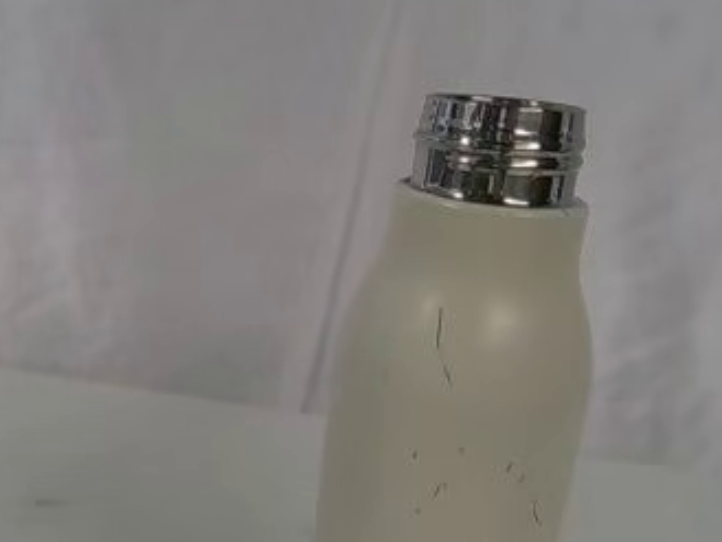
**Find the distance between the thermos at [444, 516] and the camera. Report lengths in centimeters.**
Estimated at 20.7 cm.

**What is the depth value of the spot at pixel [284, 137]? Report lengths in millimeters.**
It's roughly 595 mm from the lens.

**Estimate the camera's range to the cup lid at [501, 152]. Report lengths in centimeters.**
Depth: 20.5 cm.

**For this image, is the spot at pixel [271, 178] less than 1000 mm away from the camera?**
Yes.

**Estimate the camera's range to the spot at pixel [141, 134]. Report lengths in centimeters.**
It's roughly 60.6 cm from the lens.

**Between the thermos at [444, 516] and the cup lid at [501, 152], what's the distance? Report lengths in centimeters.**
I'd say 8.6 cm.

